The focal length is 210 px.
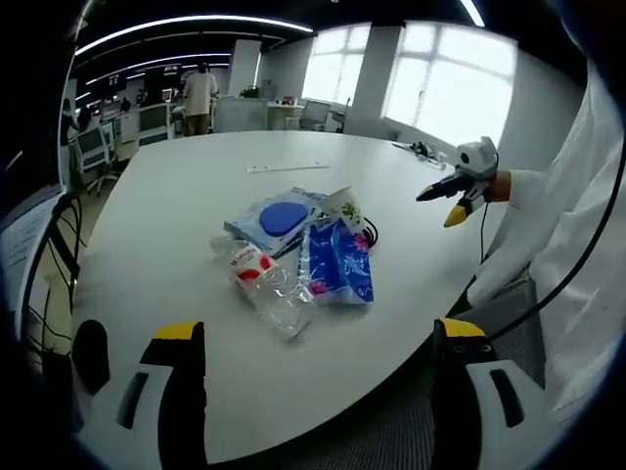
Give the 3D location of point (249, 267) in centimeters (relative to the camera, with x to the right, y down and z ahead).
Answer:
(-8.0, 4.0, 22.6)

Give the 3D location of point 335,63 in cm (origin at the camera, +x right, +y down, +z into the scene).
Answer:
(29.4, -329.5, 299.9)

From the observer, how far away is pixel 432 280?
0.34m

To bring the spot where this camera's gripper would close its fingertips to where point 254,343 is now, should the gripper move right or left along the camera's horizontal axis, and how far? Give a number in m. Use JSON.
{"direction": "left", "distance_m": 0.072}

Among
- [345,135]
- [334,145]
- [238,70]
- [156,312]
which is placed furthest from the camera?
[238,70]

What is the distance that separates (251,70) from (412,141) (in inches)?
187.12

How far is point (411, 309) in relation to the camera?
0.28 metres

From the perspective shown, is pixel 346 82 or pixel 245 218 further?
pixel 346 82

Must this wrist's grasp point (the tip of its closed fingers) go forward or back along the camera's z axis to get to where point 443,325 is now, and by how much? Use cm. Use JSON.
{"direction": "back", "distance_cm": 3.7}

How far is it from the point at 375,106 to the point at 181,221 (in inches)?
125.81

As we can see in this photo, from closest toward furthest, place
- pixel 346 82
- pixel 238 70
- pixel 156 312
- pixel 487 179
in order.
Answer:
pixel 156 312
pixel 487 179
pixel 346 82
pixel 238 70

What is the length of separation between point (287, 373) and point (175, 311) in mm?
160

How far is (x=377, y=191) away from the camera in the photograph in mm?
613

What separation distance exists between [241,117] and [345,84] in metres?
2.60

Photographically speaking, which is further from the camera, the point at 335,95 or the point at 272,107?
the point at 335,95

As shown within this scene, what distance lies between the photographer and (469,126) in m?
1.69

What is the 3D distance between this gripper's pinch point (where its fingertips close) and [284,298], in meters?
0.11

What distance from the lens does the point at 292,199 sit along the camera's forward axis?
436 millimetres

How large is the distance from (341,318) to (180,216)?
356 mm

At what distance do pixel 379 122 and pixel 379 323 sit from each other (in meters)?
3.12

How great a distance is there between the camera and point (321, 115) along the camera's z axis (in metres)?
2.86

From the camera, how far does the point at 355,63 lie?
2.68 meters

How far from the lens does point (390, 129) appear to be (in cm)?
257.3

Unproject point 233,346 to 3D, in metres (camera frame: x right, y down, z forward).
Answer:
(-0.098, 0.128, 0.195)

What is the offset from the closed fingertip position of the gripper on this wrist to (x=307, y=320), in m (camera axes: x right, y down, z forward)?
(-0.012, 0.057, 0.113)

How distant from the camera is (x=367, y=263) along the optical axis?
1.033ft

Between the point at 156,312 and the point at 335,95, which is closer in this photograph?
the point at 156,312
